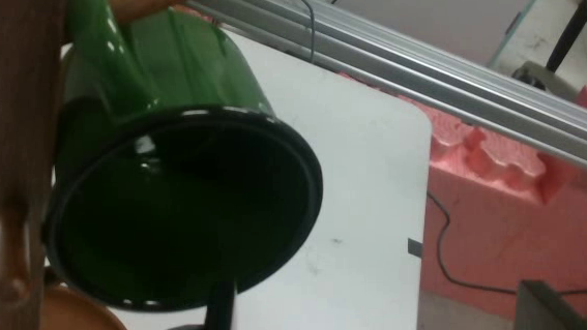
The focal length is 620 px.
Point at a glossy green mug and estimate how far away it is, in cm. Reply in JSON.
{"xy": [187, 191], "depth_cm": 25.1}
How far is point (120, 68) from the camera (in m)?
0.17
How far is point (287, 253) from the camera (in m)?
0.22
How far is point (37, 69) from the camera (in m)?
0.17
